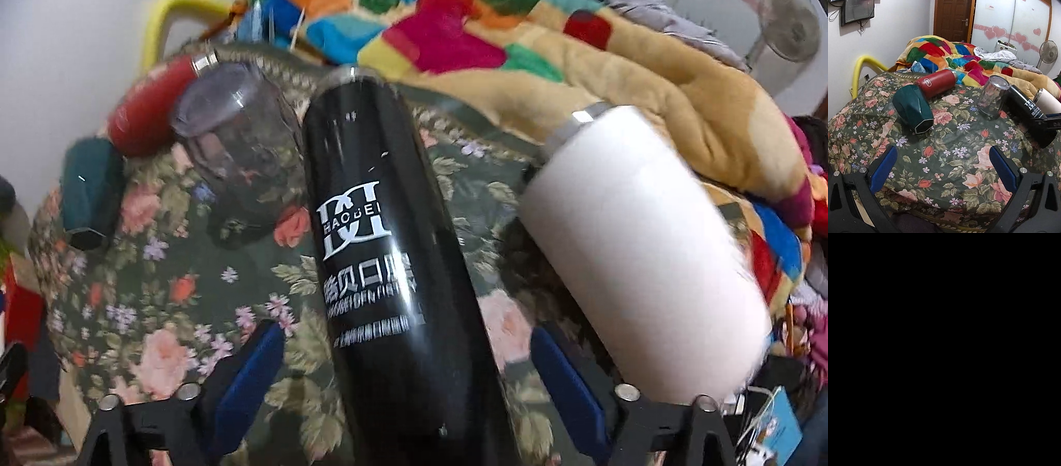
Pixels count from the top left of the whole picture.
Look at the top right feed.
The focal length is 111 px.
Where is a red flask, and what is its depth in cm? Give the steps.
Pixel: (938, 83)
Edges: (932, 73), (941, 93)
Apparent size = sqrt((941 - 932)^2 + (93 - 73)^2) = 22 px
True size: about 5.9 cm
Distance = focal length * true size / apparent size = 111 * 5.9 / 22 = 29.8 cm
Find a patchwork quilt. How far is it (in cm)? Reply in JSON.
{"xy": [952, 52], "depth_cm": 79.0}
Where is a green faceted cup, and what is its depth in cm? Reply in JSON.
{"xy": [912, 109], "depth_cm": 19.6}
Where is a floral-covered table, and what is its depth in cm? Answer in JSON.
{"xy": [952, 161], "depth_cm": 19.1}
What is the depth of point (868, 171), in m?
0.062
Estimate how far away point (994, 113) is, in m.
0.260
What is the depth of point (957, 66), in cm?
70.5
